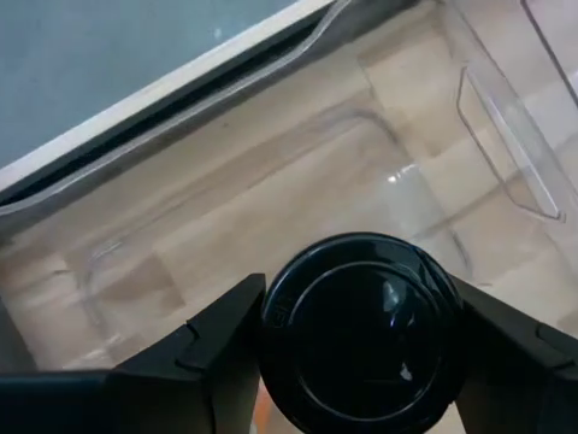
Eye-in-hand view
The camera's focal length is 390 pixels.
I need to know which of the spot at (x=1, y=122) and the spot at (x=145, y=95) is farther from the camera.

spot at (x=1, y=122)

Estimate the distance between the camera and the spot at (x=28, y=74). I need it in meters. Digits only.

1.203

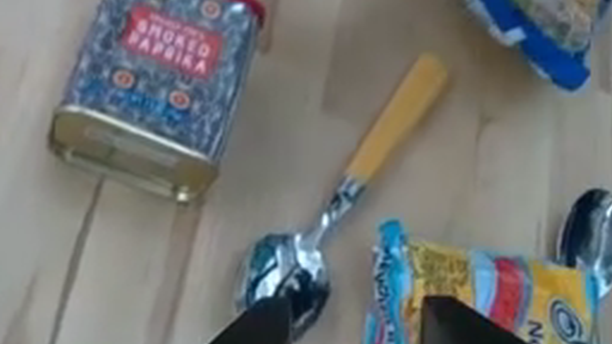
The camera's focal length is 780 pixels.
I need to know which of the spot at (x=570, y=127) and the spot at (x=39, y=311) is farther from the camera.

spot at (x=570, y=127)

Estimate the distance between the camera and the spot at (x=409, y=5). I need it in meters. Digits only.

0.422

